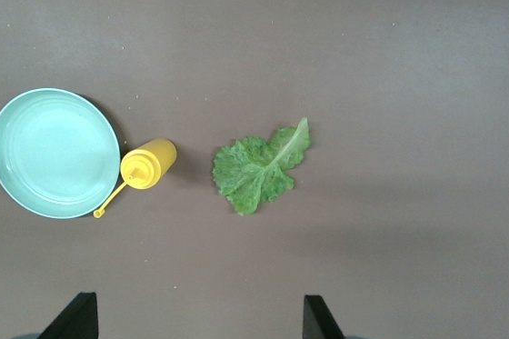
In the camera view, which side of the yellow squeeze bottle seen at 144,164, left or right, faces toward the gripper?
right
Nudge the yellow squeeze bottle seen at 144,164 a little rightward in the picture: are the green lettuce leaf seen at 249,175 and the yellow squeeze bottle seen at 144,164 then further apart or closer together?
closer together
